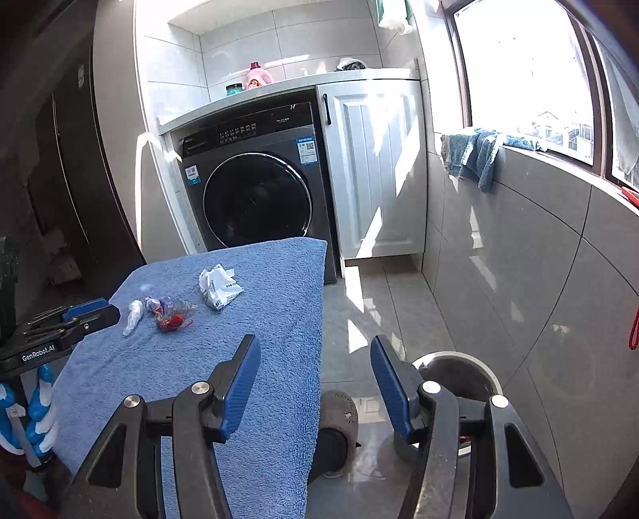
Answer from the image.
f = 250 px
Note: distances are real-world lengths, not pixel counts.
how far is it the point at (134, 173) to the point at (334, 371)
Somewhere around 120.3cm.
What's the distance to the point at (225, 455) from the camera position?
20.3cm or so.
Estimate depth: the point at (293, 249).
Roughly 54.6cm.
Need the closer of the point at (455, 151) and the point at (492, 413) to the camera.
It's the point at (492, 413).
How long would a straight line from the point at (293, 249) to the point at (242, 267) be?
roughly 12.1cm
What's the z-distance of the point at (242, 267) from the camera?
The depth is 52.1cm.
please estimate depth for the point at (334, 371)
It's about 81.0cm away.
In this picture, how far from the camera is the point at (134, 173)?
That's 82.3cm.
